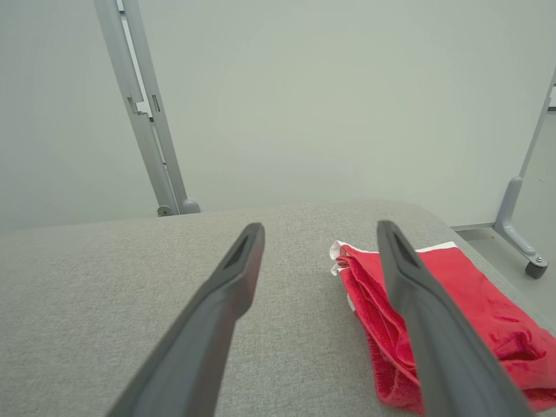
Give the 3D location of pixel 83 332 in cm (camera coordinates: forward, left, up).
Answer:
(26.6, 17.0, -10.9)

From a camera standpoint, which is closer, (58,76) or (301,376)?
(301,376)

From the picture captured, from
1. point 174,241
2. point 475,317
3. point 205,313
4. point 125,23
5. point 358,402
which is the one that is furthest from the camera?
point 125,23

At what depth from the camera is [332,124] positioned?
2.258 feet

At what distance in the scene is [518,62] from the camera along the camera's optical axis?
0.61m

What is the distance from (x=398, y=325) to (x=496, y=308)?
11.6 cm

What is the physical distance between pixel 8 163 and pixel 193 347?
34.90 inches

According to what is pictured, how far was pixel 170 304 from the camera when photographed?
0.936 ft

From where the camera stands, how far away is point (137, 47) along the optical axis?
0.61m

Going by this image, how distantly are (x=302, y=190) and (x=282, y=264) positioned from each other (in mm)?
469

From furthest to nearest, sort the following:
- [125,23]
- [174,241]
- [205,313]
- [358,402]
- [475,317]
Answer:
[125,23] > [174,241] > [475,317] > [358,402] > [205,313]

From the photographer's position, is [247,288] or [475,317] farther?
[475,317]

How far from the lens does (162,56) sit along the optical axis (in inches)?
24.27

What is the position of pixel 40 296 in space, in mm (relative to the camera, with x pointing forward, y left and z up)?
(311, 242, -90)

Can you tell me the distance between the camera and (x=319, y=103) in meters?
0.66

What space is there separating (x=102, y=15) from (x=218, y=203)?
45.6cm

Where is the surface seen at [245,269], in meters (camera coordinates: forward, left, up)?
(0.088, 0.009, -0.018)

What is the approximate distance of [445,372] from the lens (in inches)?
2.23

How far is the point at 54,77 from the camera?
0.62 metres

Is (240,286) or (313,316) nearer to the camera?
(240,286)

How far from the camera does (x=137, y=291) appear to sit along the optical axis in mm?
305

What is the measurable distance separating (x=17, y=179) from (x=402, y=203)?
86.4cm

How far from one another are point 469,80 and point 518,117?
0.635 ft
